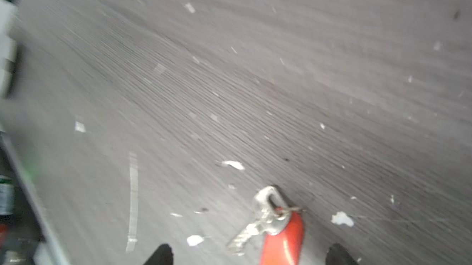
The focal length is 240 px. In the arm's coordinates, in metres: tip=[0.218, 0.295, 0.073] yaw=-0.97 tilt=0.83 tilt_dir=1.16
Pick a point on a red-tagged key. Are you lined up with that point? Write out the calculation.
Red-tagged key: at (281, 255)
Going straight down, the gripper lands at: (293, 229)
Offset right in the picture ≈ -0.007 m
Offset up in the picture ≈ -0.014 m
Picture right, in the arm's axes = (cos(yaw), sin(yaw)) = (cos(-0.97), sin(-0.97)) = (0.565, -0.825)
Picture up, in the arm's axes = (-sin(yaw), cos(yaw)) = (0.825, 0.565)
Move = offset right * picture right + offset up * picture up = -0.007 * (0.565, -0.825) + (-0.014) * (0.825, 0.565) = (-0.016, -0.002) m
Target = tip + move = (0.218, 0.295) + (-0.016, -0.002) = (0.202, 0.293) m
Distance to move = sqrt((-0.016)^2 + (-0.002)^2) = 0.016 m
Lined up (within 0.02 m)? 0.016 < 0.02, so yes
